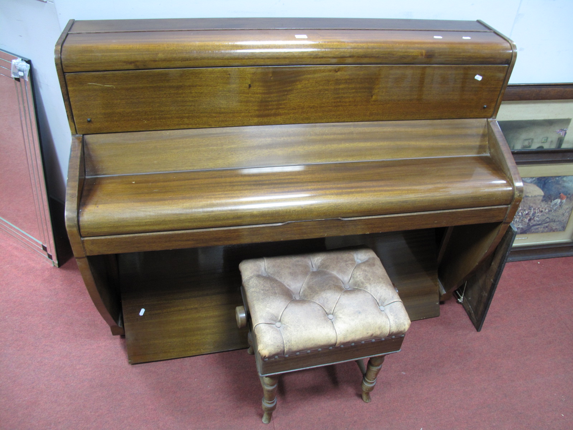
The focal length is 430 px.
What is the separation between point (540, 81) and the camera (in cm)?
196

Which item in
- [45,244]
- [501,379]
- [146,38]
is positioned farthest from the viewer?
[45,244]

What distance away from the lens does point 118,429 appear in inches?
57.1

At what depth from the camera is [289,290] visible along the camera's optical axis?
1.38 metres

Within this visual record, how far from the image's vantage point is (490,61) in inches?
57.6

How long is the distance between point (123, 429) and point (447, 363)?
1.22 m

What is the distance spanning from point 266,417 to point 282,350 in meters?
0.40

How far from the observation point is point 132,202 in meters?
1.25

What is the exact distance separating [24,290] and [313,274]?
1.36 metres

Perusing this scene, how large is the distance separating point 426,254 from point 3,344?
177 cm

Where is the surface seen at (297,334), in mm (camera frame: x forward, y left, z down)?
(1233, -31, 340)

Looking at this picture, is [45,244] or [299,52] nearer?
[299,52]

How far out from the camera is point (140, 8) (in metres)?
1.53

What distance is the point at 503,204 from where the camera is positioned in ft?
4.79

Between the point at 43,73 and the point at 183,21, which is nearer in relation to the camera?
the point at 183,21

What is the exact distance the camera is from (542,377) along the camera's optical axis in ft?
5.50

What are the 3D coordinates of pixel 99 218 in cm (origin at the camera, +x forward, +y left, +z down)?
(122, 53, 1)

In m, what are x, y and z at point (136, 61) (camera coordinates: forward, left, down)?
(1.27, 0.44, -0.45)

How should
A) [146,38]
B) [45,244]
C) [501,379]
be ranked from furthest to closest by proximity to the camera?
[45,244] > [501,379] > [146,38]

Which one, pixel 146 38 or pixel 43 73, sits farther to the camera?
pixel 43 73

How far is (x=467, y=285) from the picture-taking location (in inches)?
76.4

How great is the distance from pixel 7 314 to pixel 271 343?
1.28 m

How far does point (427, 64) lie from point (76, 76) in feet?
3.58
